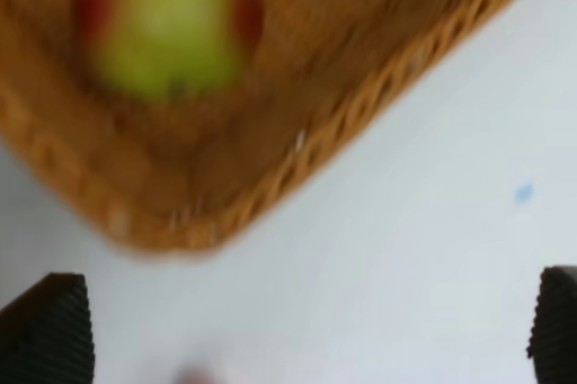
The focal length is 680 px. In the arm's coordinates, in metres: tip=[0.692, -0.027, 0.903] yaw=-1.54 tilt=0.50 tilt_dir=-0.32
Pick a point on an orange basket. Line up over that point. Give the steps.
Orange basket: pixel (171, 177)
Spot straight below the gripper: (245, 236)
Error right in the image ≈ -0.023 m
Error up in the image ≈ 0.019 m
Image right, in the arm's axes = (cos(yaw), sin(yaw)) = (cos(-1.54), sin(-1.54)) = (0.031, -1.000)
Image up, in the arm's axes = (-sin(yaw), cos(yaw)) = (1.000, 0.031)
Move = error right × image right + error up × image up = -0.023 × (0.031, -1.000) + 0.019 × (1.000, 0.031) = (0.018, 0.024) m
Goal = tip + move = (0.692, -0.027) + (0.018, 0.024) = (0.710, -0.003) m
Length of the move = √(0.018² + 0.024²) = 0.030 m
Already lined up (within 0.02 m)? 0.030 ≥ 0.02, so no
